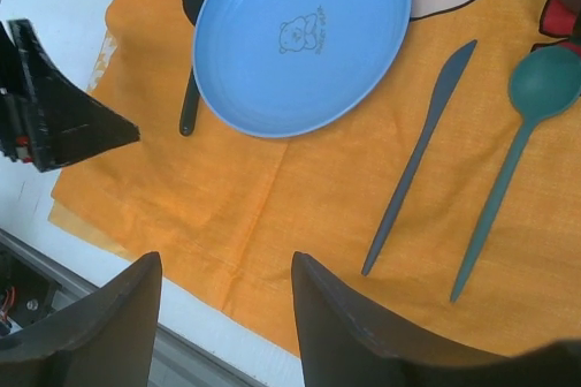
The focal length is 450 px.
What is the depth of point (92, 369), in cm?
7.6
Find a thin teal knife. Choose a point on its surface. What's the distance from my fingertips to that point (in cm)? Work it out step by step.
Where the fingertips would meet: pixel (222, 258), depth ≈ 14.9 cm
Thin teal knife: pixel (453, 67), depth ≈ 32.9 cm
Forward = object depth - fingertip depth = 32.9 - 14.9 = 18.0 cm
Right of the fingertips ≈ 17.0 cm
Down from the fingertips ≈ -12.0 cm
Distance = √(forward² + right² + down²) = √(18.0² + 17.0² + (-12.0)²) = 27.5 cm
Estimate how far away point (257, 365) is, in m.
0.382
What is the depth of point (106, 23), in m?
0.546
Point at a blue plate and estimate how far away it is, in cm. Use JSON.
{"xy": [300, 29], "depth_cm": 40.4}
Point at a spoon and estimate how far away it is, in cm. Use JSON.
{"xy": [545, 84], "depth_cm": 28.7}
